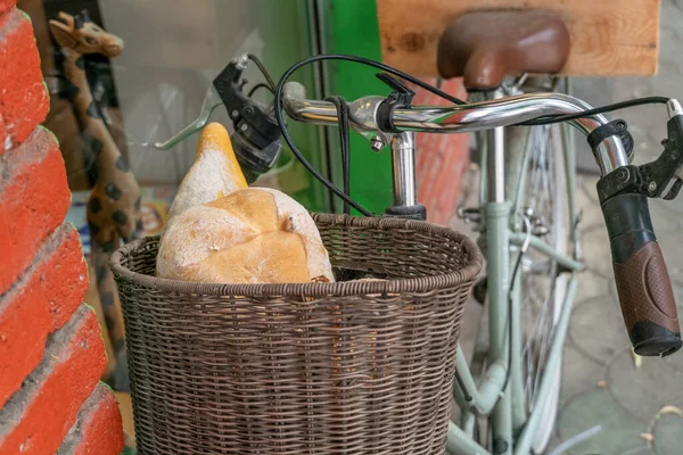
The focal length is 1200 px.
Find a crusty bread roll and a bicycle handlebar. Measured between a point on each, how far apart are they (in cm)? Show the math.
Crusty bread roll: at (244, 242), depth ≈ 109.9 cm
Bicycle handlebar: at (617, 208), depth ≈ 109.0 cm
Gap across the image ≈ 34.1 cm
Depth gap = 109.9 − 109.0 = 0.9 cm
Straight-line distance = √(gap across the image² + depth gap²) = √(34.1² + 0.9²) = 34.1 cm
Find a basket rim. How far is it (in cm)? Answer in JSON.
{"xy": [318, 288], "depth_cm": 102.3}
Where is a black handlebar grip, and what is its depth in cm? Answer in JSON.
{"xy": [641, 276], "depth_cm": 106.4}
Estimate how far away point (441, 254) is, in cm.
121.0
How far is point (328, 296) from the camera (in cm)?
102.9
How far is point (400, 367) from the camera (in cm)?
108.6
